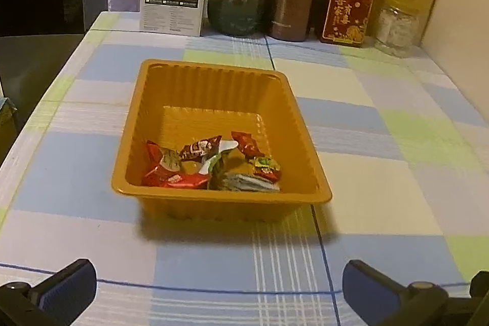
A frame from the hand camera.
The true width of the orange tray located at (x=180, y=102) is 8.5 inches.
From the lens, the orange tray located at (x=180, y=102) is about 22.1 inches away.
